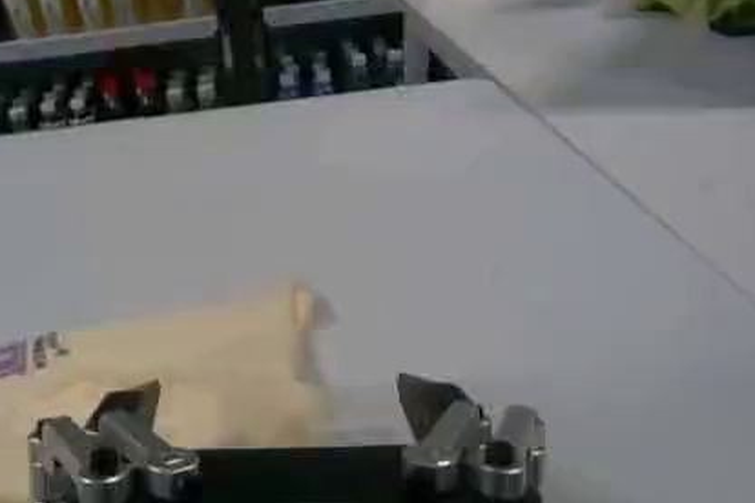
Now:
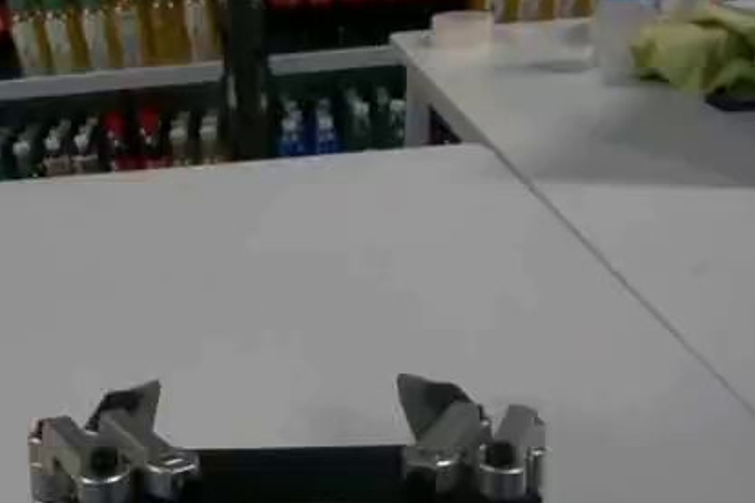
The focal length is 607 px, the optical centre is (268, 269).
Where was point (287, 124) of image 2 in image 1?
[284, 79]
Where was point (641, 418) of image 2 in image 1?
[654, 323]
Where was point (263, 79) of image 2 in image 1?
[259, 32]
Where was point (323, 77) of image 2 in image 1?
[320, 29]
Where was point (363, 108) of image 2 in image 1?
[361, 59]
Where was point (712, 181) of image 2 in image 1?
[719, 104]
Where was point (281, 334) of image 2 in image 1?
[296, 263]
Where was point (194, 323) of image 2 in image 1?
[209, 257]
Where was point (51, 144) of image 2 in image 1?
[46, 108]
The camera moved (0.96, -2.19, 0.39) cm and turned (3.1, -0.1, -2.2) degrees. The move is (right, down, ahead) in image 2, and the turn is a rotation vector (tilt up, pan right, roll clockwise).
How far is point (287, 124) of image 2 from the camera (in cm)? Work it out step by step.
Match in image 1: (284, 79)
Lens distortion: small
Corrected for the turn = (284, 79) rotated by (-3.1, 0.1, 2.2) degrees = (291, 115)
Parallax in y = 115 − 124 = -9 px, too small to triangulate
Depth by eye ≈ 134.4 cm
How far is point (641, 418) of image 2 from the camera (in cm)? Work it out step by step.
Match in image 1: (654, 323)
Lens distortion: small
Corrected for the turn = (654, 323) rotated by (-3.1, 0.1, 2.2) degrees = (655, 371)
Parallax in y = 371 − 418 = -47 px
Pixels from centre = 371 − 269 = 102 px
Depth = (focal length × move down − pixels from centre × move ahead) ÷ parallax = (607 × (-2.19) − 102 × 0.39) ÷ (-47) = (-1329.33 − 39.78) ÷ (-47) = -1369.11 ÷ (-47) = 29.1 cm
